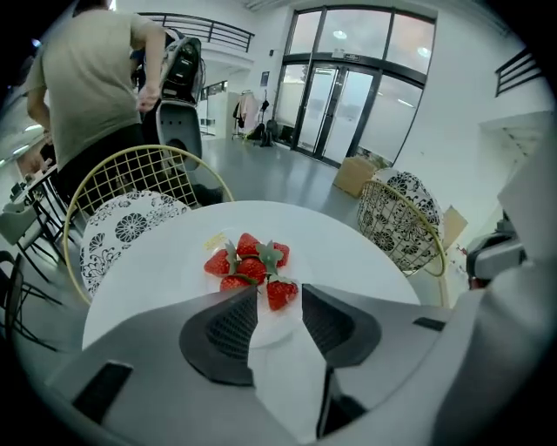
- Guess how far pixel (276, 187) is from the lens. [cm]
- I'd say 194.0 cm.
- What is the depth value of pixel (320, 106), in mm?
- I'd estimate 2513 mm.
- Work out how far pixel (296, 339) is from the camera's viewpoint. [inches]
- Somewhere near 4.2 in.
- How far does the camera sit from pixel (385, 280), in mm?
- 177 mm from the camera.
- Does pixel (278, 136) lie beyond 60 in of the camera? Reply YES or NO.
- YES
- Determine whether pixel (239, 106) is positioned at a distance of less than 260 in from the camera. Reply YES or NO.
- YES
